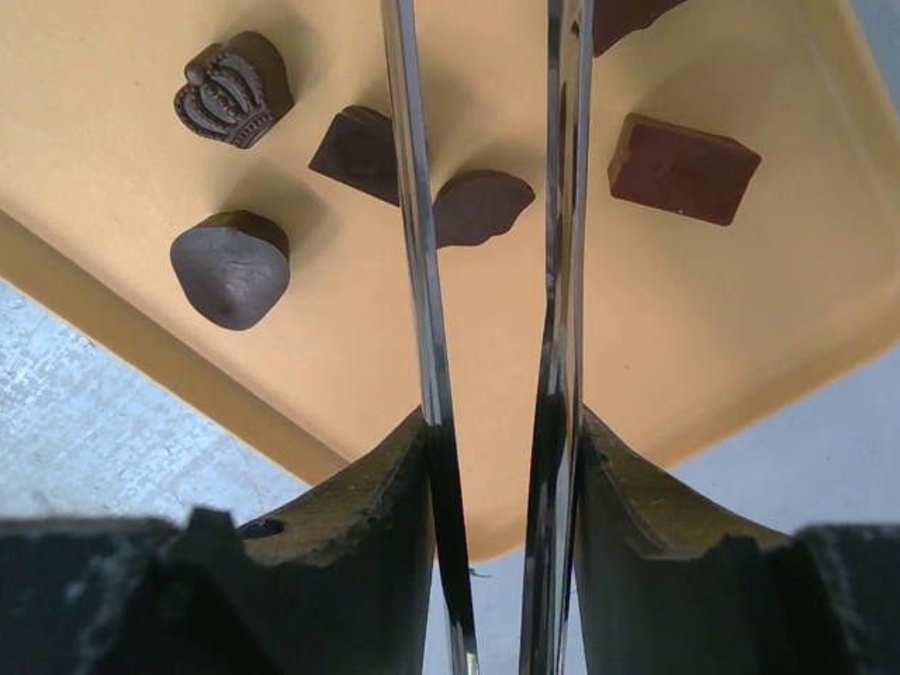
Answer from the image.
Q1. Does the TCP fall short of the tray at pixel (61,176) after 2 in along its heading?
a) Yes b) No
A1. a

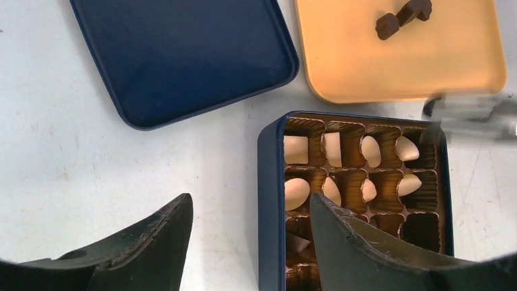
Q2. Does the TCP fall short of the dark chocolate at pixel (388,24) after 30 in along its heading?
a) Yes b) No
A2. b

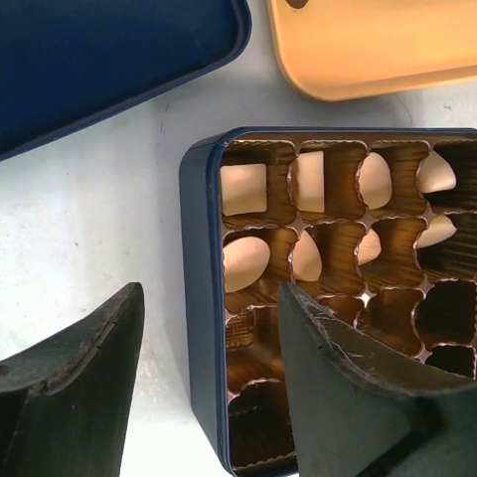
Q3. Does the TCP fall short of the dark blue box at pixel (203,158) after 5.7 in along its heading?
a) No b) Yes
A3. a

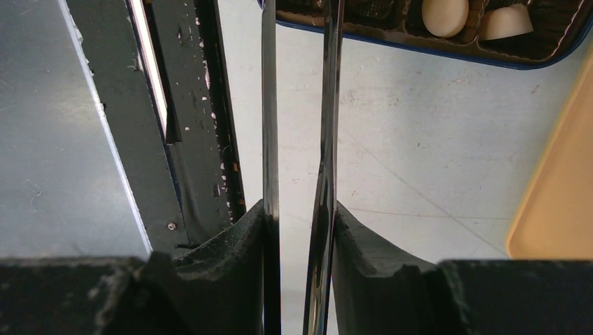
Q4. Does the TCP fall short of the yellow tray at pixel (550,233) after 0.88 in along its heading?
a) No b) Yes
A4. b

